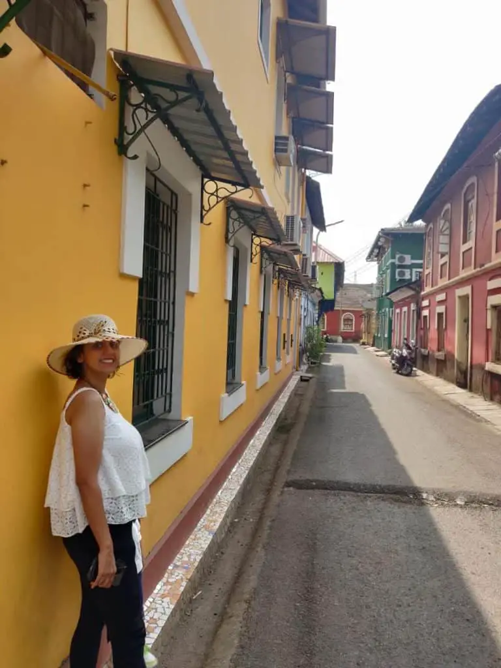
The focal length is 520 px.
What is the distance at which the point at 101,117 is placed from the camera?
238cm

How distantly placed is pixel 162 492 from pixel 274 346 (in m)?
7.12

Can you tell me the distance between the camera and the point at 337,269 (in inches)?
1415

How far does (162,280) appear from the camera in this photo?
3650 mm

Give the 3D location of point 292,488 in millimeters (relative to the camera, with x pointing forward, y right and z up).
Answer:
(5453, 443, -1633)

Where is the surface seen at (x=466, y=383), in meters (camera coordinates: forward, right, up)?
(13.51, 5.63, -1.29)

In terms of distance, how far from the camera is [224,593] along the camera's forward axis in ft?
11.0

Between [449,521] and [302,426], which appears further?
[302,426]

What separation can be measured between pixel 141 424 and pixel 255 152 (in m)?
4.60

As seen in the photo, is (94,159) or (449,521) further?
(449,521)

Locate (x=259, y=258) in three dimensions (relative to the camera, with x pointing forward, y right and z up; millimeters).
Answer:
(7461, 136, 1086)

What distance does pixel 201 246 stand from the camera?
13.8 ft

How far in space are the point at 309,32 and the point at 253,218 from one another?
4.99 meters

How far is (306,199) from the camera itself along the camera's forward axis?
18828 millimetres

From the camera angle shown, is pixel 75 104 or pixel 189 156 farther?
pixel 189 156

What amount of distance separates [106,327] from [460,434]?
766 cm

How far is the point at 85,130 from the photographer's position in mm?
2227

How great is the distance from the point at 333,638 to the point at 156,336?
6.99 ft

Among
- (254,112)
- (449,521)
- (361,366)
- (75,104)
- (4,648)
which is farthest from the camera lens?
(361,366)

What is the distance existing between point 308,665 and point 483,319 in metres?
11.0

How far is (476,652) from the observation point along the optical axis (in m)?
2.76

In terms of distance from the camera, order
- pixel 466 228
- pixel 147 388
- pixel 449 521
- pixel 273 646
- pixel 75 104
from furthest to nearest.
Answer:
1. pixel 466 228
2. pixel 449 521
3. pixel 147 388
4. pixel 273 646
5. pixel 75 104

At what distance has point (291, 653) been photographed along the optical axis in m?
2.76
